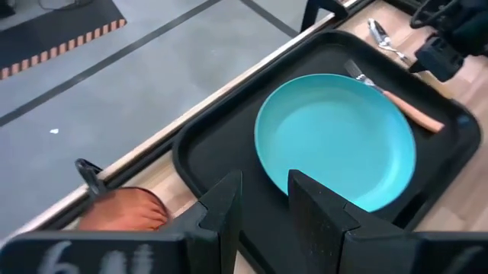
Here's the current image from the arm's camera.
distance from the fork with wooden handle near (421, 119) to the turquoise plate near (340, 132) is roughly 6 inches
